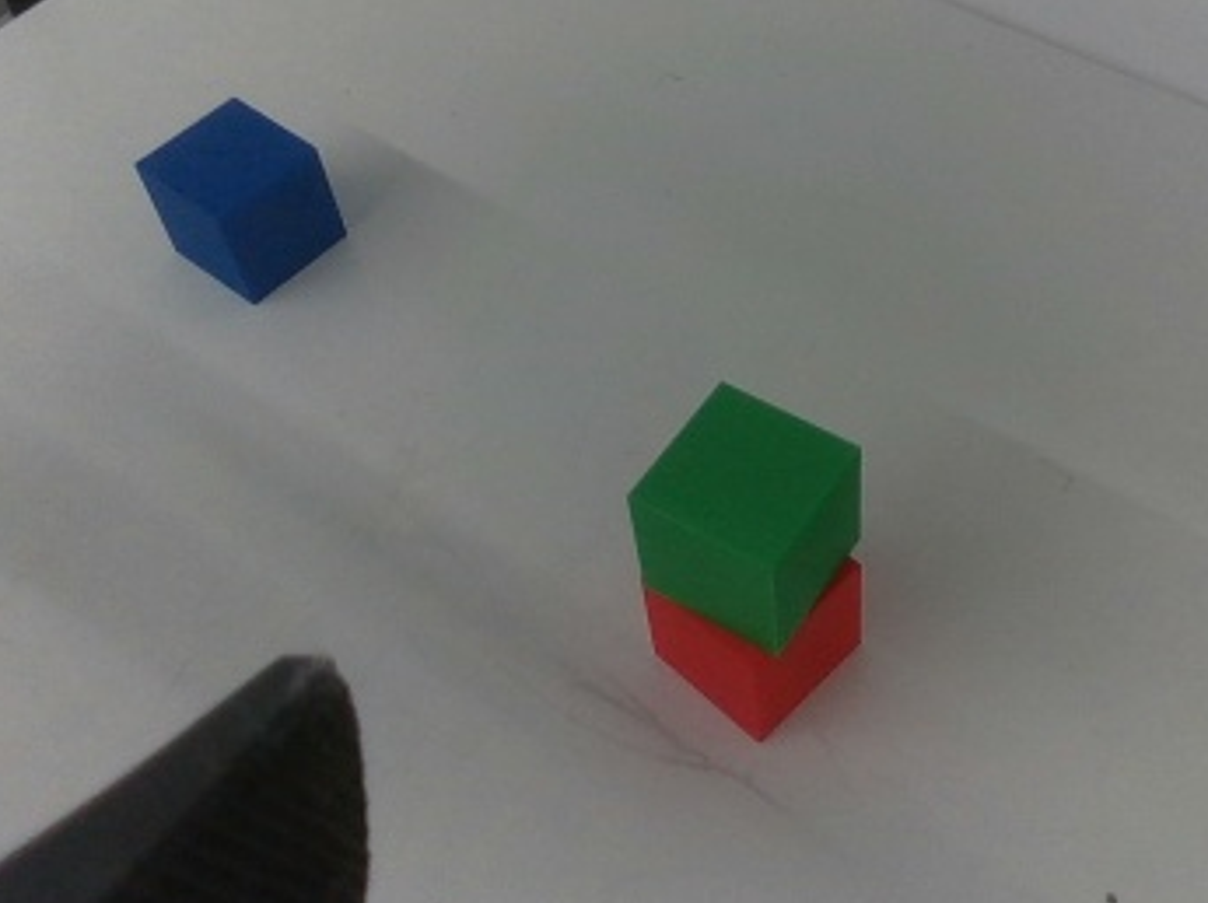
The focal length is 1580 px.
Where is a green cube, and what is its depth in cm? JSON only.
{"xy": [747, 495], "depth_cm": 45.6}
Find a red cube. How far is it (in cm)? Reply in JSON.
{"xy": [754, 680], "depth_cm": 48.7}
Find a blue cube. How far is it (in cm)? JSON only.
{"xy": [236, 173], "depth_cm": 60.8}
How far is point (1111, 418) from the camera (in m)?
0.591
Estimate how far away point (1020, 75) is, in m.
0.715
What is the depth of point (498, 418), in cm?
59.8
